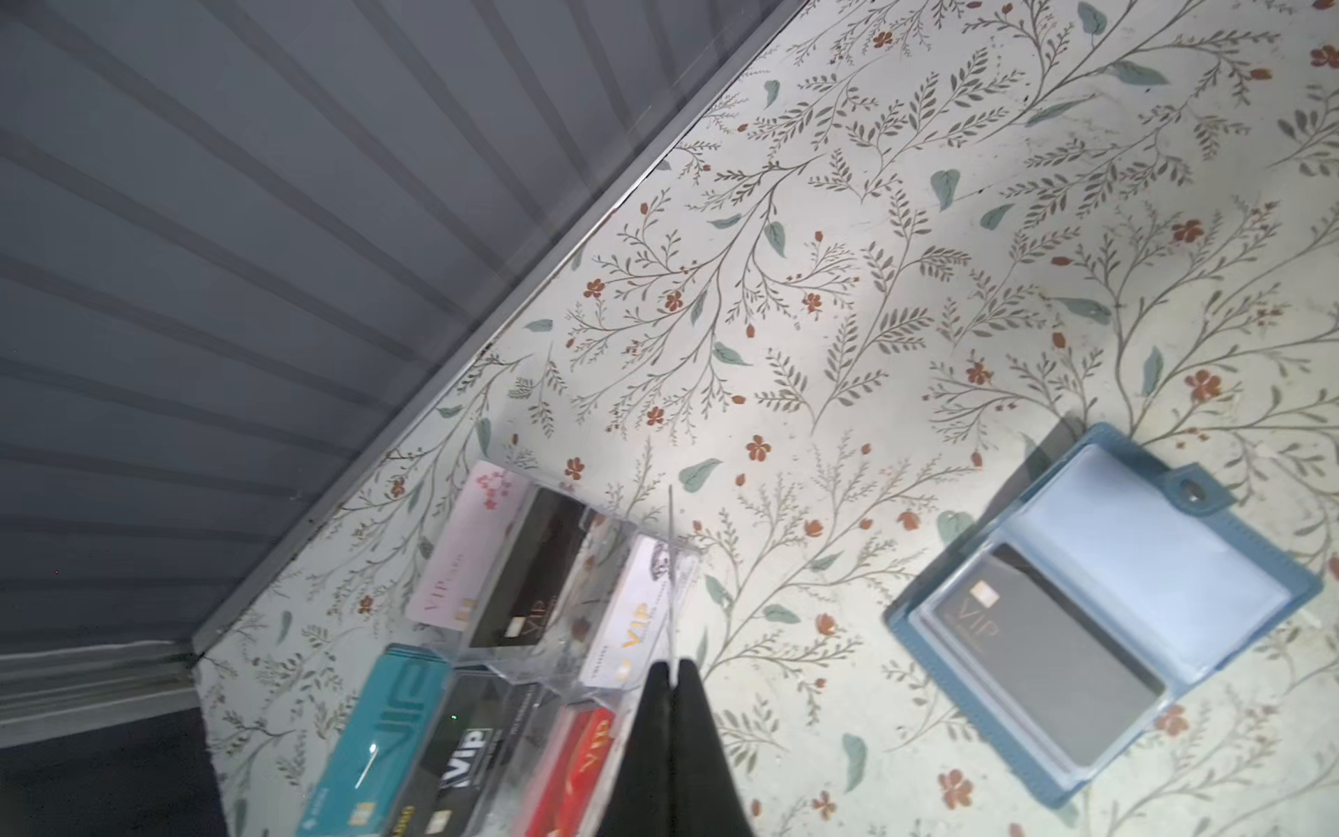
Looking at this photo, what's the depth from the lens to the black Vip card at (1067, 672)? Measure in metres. 0.24 m or so.
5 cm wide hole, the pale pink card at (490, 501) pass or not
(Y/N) Y.
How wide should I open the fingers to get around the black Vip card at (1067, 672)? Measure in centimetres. Something like 6 cm.
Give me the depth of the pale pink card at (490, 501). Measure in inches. Depth: 10 in.
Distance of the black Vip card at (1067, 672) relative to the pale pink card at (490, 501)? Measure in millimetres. I get 312 mm.
